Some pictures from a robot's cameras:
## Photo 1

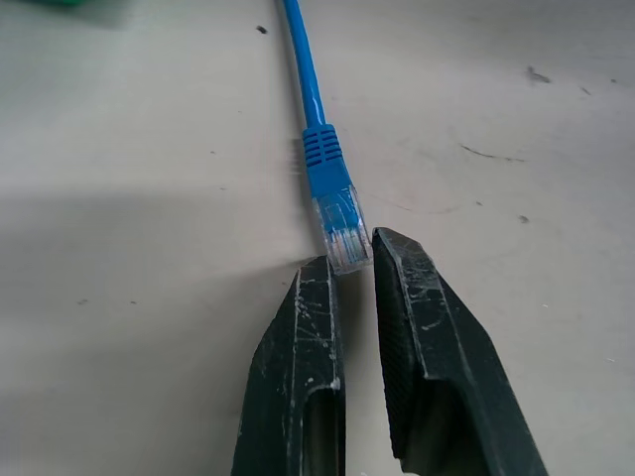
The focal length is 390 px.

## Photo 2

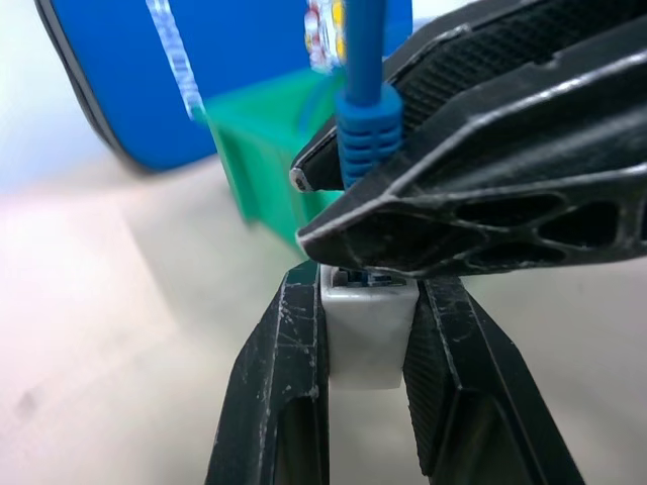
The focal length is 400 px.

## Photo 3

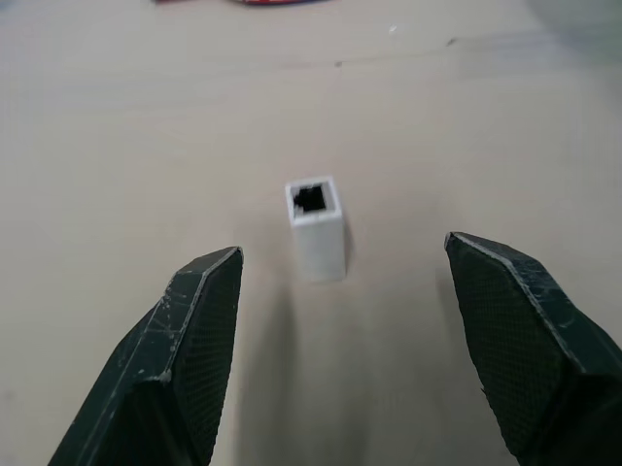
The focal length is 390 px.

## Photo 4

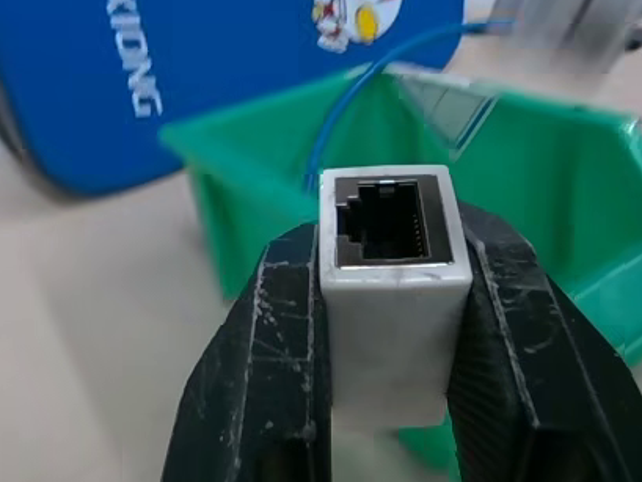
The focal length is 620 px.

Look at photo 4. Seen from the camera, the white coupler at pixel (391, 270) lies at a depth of 0.074 m.
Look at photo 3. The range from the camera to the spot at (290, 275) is 0.132 m.
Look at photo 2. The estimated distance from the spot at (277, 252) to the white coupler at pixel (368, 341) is 0.153 m.
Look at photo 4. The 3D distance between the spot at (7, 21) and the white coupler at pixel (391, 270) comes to 0.312 m.
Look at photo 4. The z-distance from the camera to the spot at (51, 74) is 0.328 m.
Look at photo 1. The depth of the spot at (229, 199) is 0.107 m.
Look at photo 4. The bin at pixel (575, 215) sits 0.210 m from the camera.
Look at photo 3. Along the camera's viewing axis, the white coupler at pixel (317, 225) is 0.107 m out.
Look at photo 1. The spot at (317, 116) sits 0.111 m from the camera.
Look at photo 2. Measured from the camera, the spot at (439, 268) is 0.061 m away.
